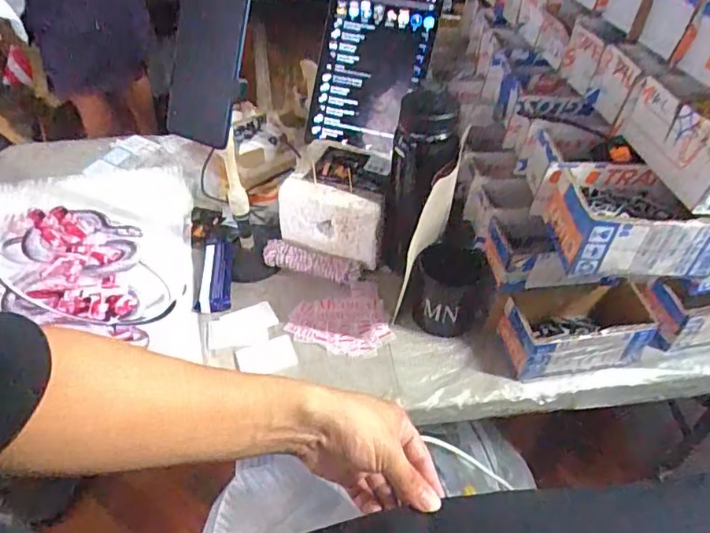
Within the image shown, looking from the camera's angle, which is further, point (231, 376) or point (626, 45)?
point (626, 45)

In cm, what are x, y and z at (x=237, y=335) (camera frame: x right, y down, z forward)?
(-15.2, 8.9, 72.3)

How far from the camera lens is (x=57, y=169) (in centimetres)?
100.2

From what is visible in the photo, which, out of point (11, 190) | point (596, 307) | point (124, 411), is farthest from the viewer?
point (11, 190)

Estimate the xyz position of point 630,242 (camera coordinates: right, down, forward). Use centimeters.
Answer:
(26.5, -2.3, 53.5)

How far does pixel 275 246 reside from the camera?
0.783 m

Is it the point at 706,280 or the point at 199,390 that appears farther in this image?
the point at 706,280

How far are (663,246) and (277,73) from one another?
110.6 centimetres

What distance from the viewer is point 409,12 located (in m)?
0.788

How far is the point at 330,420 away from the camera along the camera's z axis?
16.27 inches

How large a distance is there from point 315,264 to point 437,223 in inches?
7.96

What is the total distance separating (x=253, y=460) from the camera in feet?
2.567

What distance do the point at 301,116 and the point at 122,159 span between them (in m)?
0.356

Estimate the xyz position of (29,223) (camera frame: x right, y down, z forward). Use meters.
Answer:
(-0.493, -0.066, 0.848)

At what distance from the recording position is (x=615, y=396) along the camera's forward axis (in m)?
0.683

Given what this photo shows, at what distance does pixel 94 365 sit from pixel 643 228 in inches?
18.81

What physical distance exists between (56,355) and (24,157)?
0.822 metres

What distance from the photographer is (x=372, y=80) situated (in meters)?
0.835

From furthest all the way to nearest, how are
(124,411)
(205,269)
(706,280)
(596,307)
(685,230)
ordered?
1. (205,269)
2. (596,307)
3. (706,280)
4. (685,230)
5. (124,411)

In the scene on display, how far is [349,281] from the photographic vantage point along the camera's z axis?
2.545 feet

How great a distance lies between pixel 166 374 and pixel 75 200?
64.8 cm

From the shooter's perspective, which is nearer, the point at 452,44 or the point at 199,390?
the point at 199,390

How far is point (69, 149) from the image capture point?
102.4 centimetres
